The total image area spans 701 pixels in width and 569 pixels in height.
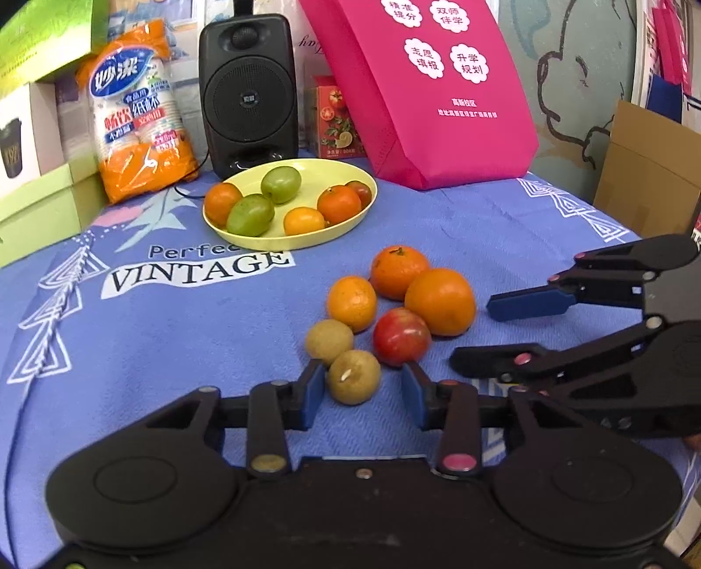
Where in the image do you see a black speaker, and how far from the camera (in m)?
(249,94), 0.340 m

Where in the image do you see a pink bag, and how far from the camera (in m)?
[421,88], 0.354 m

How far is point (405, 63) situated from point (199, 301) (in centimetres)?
36.7

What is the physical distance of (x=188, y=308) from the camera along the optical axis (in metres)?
0.21

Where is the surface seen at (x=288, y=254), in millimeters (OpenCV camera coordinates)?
(-62, -29, 270)

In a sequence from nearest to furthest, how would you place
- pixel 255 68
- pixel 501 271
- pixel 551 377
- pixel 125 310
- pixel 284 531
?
pixel 284 531 → pixel 551 377 → pixel 125 310 → pixel 501 271 → pixel 255 68

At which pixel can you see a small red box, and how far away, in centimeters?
(333, 116), 41.1 centimeters

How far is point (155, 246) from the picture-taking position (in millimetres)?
257

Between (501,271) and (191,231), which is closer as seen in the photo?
(501,271)

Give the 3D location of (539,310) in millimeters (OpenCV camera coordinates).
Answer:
(105, 13, 174)

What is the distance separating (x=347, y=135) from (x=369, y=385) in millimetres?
391

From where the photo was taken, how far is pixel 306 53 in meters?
0.44

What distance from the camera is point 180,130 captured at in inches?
14.59

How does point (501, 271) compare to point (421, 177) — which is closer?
point (501, 271)

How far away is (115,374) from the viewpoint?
15.2cm

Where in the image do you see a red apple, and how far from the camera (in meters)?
(401,336), 0.160 meters

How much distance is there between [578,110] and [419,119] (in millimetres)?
793

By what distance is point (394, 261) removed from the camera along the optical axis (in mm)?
214

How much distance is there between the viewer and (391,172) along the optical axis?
1.205ft

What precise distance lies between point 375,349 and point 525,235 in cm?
22.9

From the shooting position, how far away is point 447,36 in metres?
0.38

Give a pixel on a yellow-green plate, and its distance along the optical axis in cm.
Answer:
(307, 239), 26.5 cm

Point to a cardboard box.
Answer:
(649,184)
